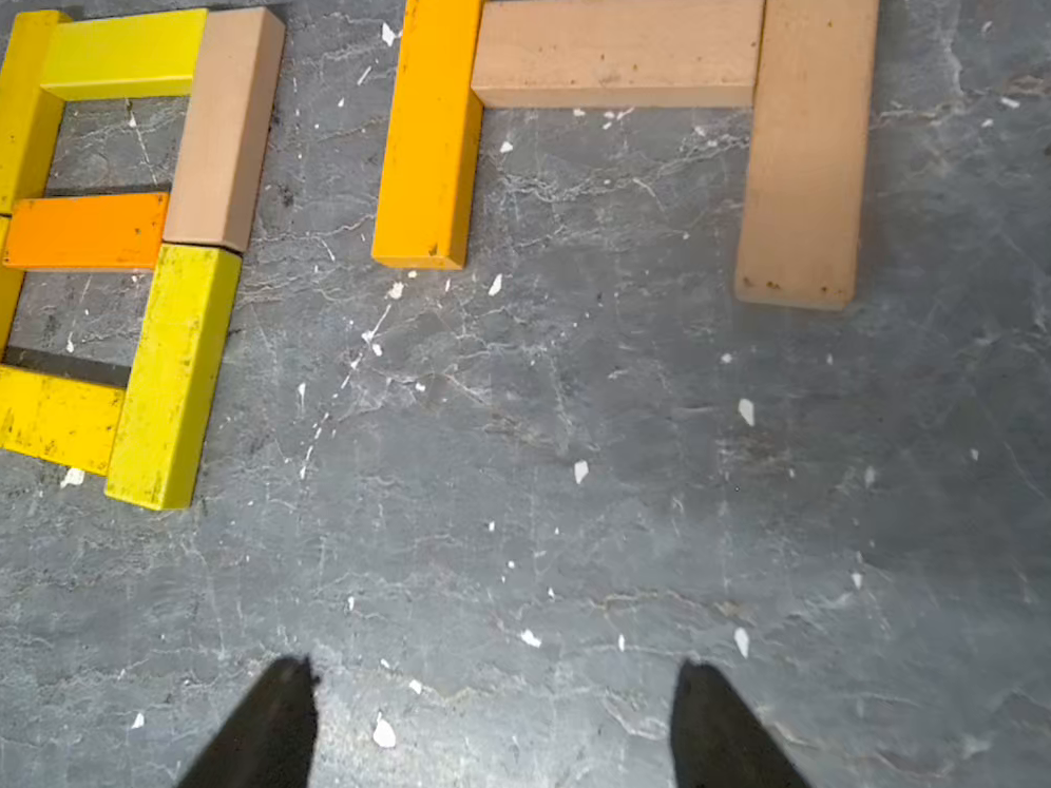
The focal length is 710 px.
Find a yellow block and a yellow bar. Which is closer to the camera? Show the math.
Yellow block: at (436, 111), depth ≈ 24.2 cm
Yellow bar: at (127, 58), depth ≈ 30.3 cm
Depths: 24.2 < 30.3
Closer: yellow block
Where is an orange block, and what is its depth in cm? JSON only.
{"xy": [70, 233], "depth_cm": 29.4}
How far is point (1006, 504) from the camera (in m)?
0.18
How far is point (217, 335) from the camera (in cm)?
26.8
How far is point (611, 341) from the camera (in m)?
0.22
